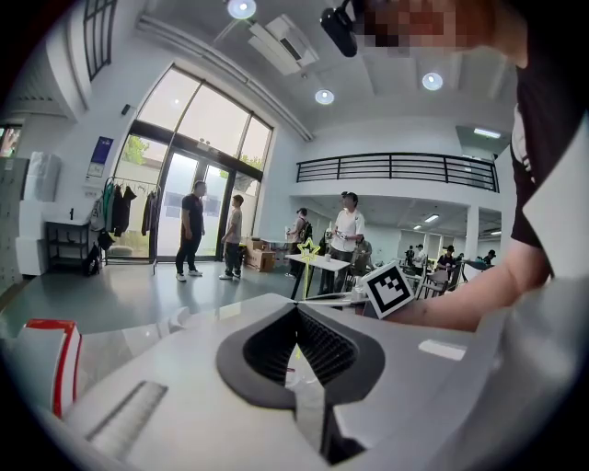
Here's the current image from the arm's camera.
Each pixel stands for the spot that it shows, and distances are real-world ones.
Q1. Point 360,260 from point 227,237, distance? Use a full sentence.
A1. Point 227,237 lies at a distance from point 360,260 of about 2.88 metres.

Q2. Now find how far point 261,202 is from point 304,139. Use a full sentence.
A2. A string stretched from point 304,139 to point 261,202 would measure 3.18 metres.

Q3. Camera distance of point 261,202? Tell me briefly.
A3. Point 261,202 lies at roughly 3.88 metres from the camera.

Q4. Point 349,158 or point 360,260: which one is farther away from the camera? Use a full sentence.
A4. Between point 360,260 and point 349,158, the one that lies farther from the camera is point 349,158.

